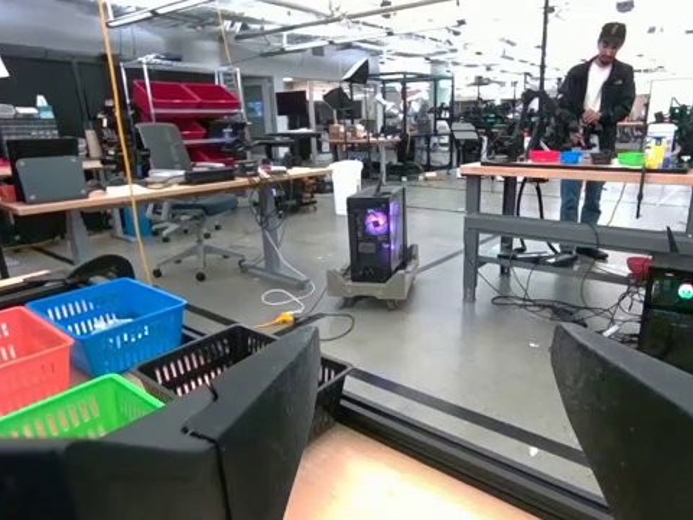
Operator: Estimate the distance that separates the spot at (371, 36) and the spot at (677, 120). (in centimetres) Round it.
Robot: Roughly 334 centimetres
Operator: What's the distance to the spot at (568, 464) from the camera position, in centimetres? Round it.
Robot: Roughly 130 centimetres
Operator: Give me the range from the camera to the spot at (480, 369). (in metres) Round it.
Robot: Roughly 1.83 metres
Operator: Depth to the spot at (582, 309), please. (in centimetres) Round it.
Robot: Roughly 228 centimetres
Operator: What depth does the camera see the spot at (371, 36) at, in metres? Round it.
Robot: Roughly 4.45 metres
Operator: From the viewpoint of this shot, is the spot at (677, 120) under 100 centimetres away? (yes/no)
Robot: No
